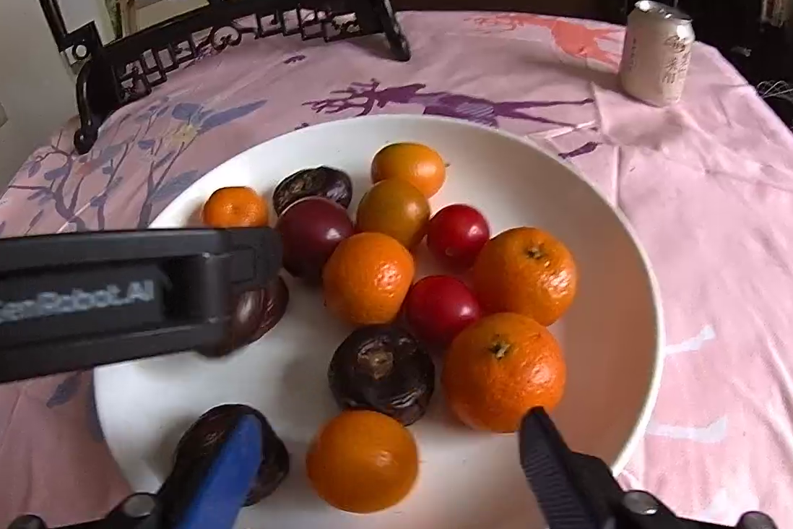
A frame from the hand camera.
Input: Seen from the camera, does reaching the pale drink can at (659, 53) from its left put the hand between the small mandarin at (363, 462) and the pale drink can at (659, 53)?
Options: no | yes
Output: yes
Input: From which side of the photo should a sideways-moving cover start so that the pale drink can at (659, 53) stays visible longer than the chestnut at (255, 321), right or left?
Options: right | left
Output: left
